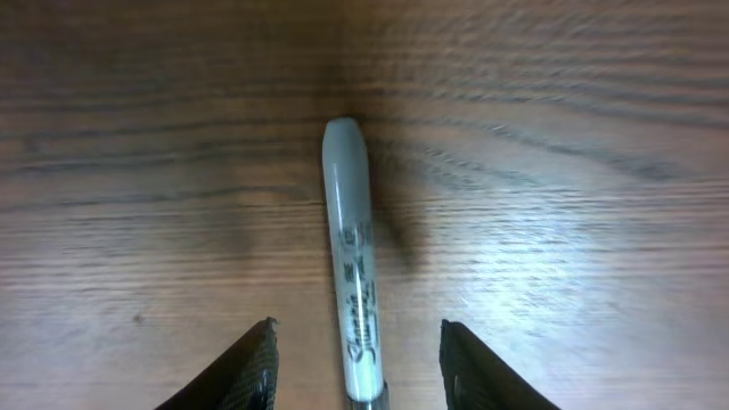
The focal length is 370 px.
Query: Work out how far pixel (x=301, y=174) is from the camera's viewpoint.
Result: 3.9 in
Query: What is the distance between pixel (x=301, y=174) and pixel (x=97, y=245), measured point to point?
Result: 2.7 in
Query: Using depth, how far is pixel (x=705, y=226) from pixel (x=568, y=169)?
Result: 1.8 in
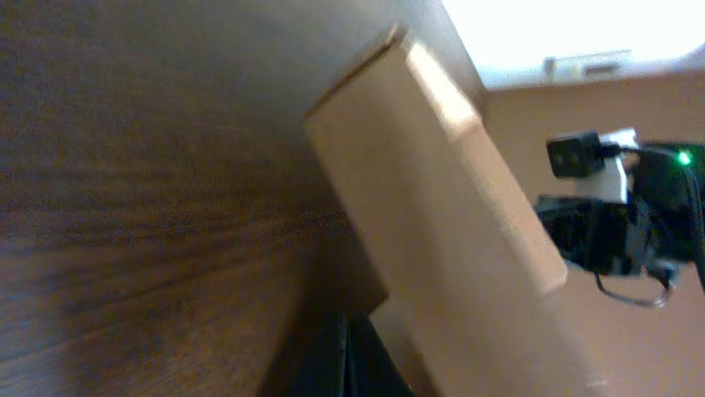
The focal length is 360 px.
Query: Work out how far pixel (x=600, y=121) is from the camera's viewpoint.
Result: 30.1 in
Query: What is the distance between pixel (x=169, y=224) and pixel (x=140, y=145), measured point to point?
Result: 1.0 in
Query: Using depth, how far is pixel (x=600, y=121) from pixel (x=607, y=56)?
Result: 6.1 in
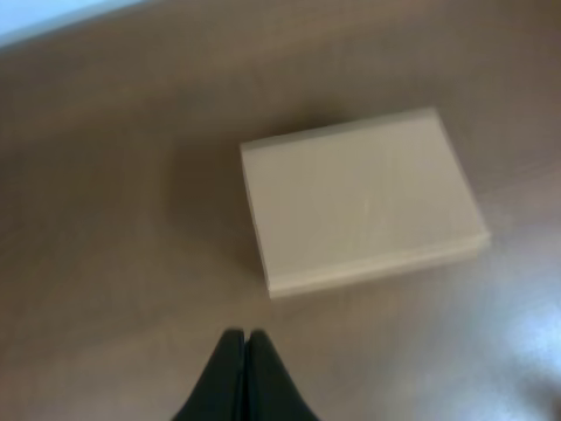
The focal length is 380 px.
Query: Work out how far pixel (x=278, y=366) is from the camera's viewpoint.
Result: 2.8 in
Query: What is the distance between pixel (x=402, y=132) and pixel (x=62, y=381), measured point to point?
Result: 17.9 in
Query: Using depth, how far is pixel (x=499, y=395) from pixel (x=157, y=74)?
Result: 22.0 in
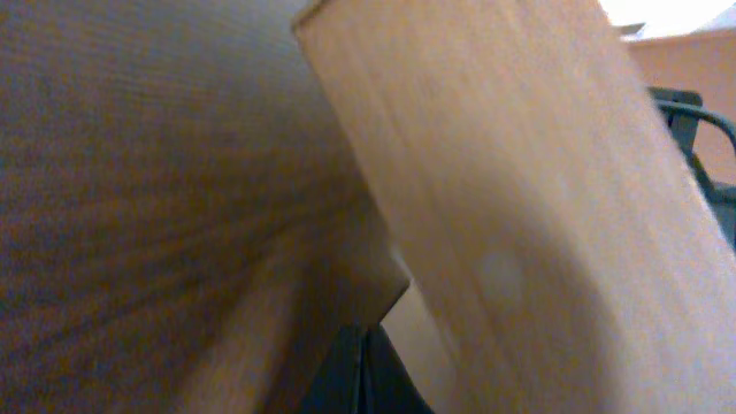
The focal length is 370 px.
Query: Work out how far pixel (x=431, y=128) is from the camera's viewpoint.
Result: 2.7 in
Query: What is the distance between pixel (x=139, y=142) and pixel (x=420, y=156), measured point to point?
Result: 2.4 in
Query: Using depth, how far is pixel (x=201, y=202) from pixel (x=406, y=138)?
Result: 2.4 in
